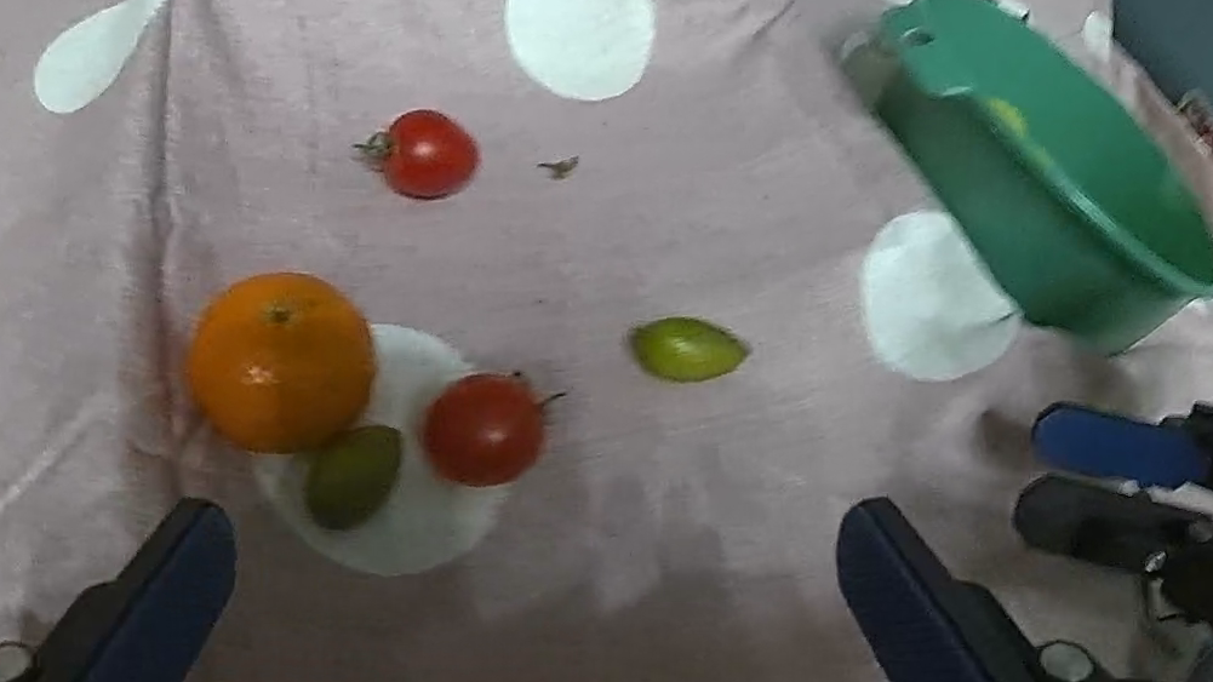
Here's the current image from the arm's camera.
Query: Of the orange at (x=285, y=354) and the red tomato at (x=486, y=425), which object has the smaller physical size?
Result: the red tomato
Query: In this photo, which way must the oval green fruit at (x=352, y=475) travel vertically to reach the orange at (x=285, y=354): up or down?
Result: up
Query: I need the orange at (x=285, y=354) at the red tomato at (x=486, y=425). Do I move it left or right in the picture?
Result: right
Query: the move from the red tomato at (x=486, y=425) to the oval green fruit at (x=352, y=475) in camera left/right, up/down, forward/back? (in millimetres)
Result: 30 mm to the left, 10 mm down, 10 mm back
